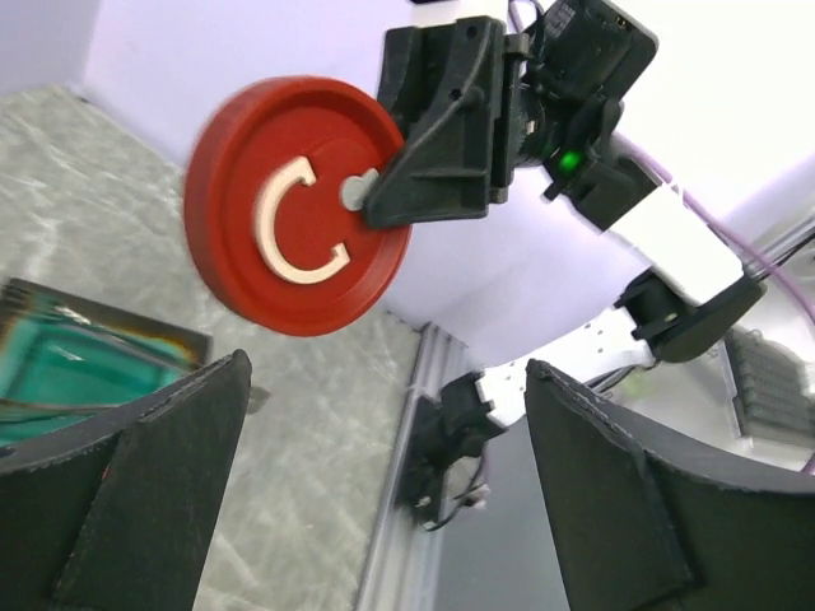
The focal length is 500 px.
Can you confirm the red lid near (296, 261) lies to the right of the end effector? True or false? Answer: false
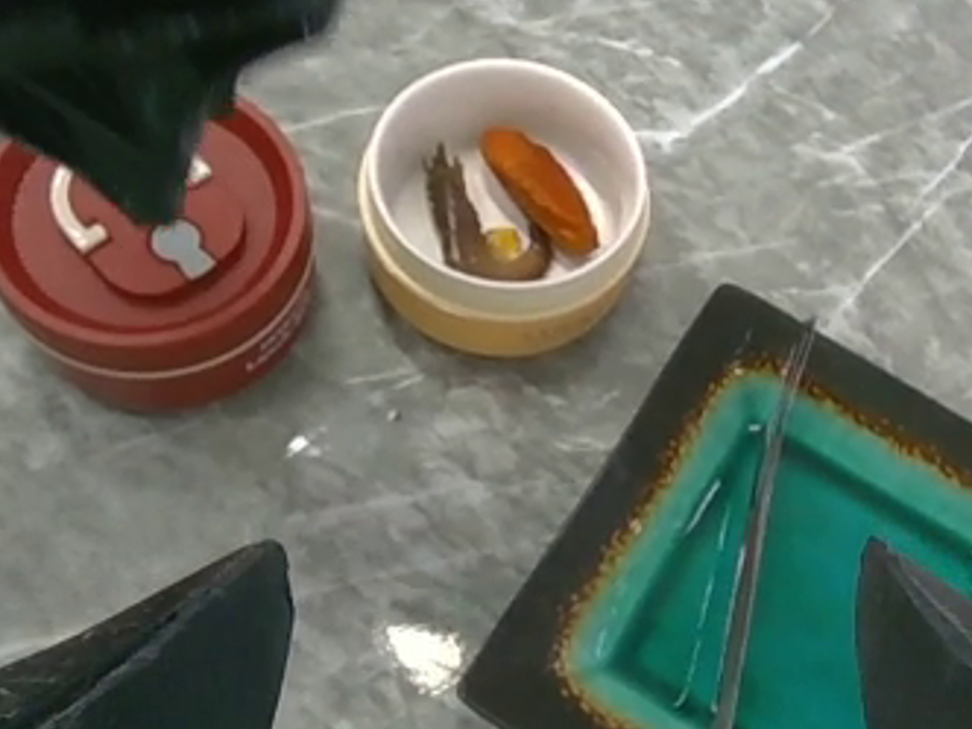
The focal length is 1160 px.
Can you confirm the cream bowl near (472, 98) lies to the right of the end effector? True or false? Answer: false
